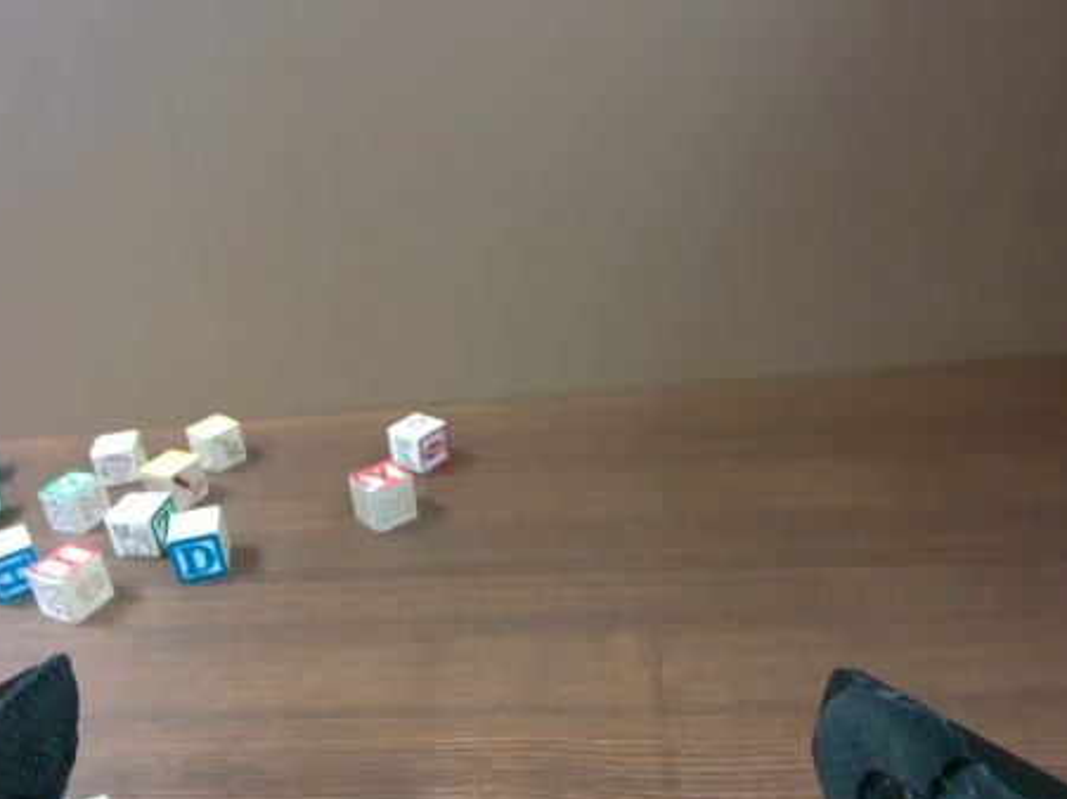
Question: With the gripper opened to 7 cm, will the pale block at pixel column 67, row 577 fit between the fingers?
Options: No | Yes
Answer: Yes

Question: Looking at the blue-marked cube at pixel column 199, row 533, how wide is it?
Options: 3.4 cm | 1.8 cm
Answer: 3.4 cm

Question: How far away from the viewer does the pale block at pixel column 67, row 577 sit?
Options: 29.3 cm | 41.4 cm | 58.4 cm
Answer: 41.4 cm

